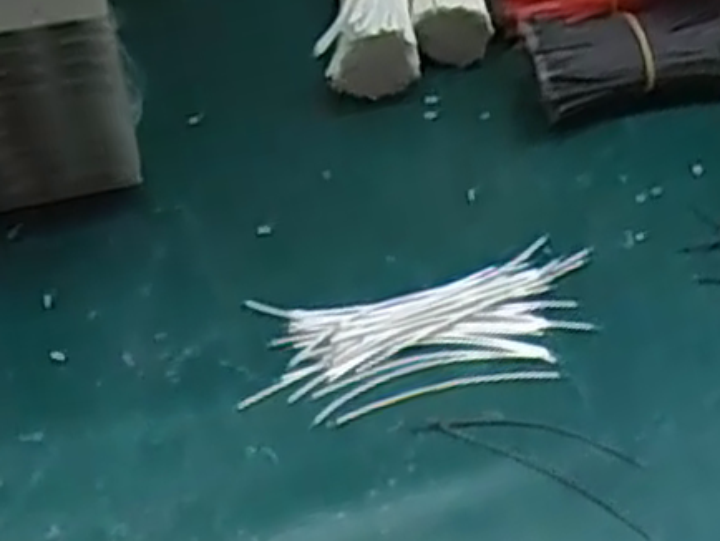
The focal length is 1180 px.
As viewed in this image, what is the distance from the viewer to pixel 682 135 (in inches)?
19.46

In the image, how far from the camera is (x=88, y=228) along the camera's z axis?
0.46 m

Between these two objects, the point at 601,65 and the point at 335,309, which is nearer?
the point at 335,309

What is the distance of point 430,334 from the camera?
423mm

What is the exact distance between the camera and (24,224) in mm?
456

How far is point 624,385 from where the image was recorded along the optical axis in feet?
1.35

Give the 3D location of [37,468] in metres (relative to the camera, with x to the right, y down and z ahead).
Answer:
(-0.107, 0.066, 0.389)

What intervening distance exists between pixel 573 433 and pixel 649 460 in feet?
0.09

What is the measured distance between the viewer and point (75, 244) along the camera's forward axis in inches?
17.81

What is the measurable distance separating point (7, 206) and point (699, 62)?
0.948ft

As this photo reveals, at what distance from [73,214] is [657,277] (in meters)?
0.23

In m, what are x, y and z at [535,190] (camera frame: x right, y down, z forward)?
(0.071, -0.032, 0.475)

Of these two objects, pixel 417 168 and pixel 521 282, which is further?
pixel 417 168

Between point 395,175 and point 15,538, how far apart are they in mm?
206

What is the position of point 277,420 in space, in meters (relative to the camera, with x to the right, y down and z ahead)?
(-0.028, 0.051, 0.401)

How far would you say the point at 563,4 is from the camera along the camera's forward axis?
1.677 feet

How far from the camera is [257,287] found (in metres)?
0.44

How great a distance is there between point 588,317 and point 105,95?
19.7 cm

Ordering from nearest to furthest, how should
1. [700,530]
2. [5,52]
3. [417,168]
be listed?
1. [700,530]
2. [5,52]
3. [417,168]

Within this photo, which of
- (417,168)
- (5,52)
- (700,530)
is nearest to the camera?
(700,530)

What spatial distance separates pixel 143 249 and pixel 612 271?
7.04 inches

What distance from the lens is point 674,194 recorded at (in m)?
0.47

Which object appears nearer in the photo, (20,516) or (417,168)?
(20,516)
